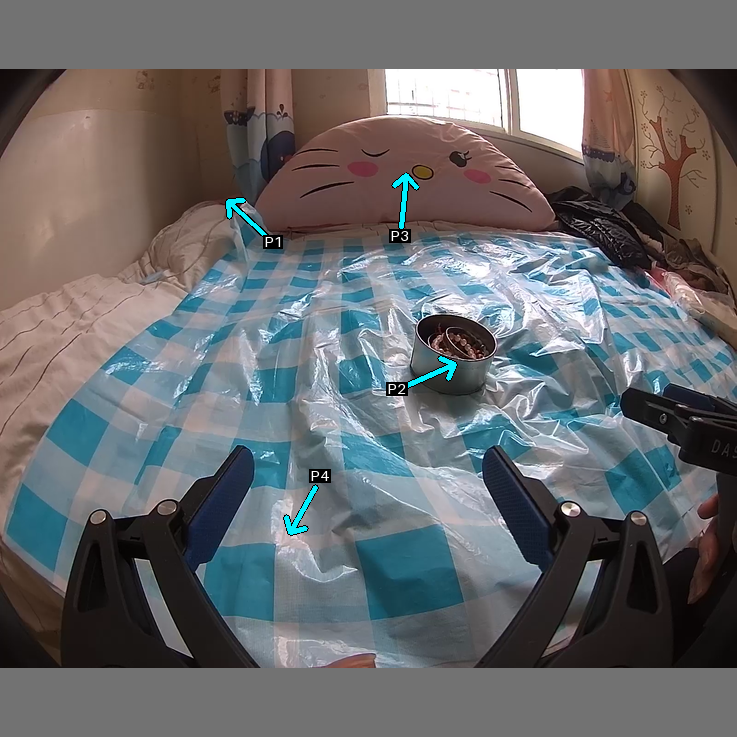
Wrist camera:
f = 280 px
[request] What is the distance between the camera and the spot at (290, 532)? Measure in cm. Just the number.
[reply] 16.8
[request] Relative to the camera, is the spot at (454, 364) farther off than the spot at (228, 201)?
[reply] No.
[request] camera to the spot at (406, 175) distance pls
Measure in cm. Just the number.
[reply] 76.6
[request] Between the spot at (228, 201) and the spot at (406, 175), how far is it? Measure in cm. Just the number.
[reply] 61.8
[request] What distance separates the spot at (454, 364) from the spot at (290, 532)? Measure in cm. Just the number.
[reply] 21.6
